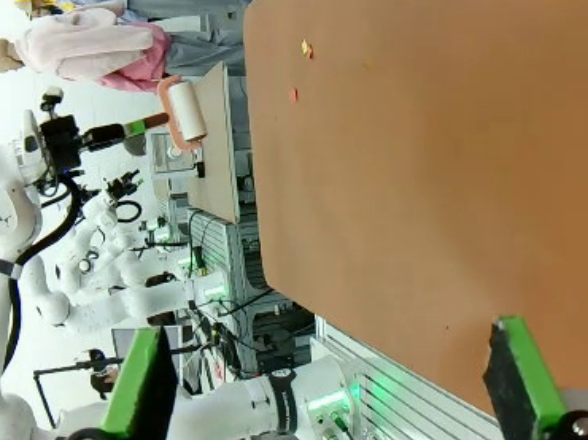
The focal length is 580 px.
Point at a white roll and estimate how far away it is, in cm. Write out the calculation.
Pixel: (183, 99)
Edges: (177, 83), (196, 140)
Span in pixels = sqrt((196 - 177)**2 + (140 - 83)**2) = 60 px
Actual span ~ 10.8 cm
Depth = focal length * actual span / span in pixels = 580 * 10.8 / 60 = 104.4 cm
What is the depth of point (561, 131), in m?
0.420
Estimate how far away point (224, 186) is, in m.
2.261
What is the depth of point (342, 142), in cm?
79.9
